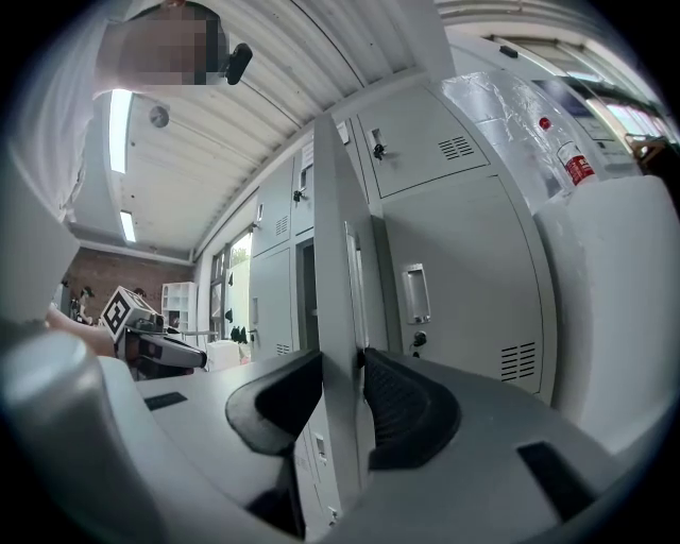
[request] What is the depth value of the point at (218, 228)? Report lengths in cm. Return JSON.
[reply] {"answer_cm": 248.8}
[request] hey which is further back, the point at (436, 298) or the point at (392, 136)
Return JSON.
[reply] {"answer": "point at (392, 136)"}
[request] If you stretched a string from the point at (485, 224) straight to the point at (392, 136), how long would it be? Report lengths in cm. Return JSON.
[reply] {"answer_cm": 33.8}
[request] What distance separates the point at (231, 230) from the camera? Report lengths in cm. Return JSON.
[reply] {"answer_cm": 244.3}
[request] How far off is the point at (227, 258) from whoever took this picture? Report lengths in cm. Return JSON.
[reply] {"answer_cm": 285.4}
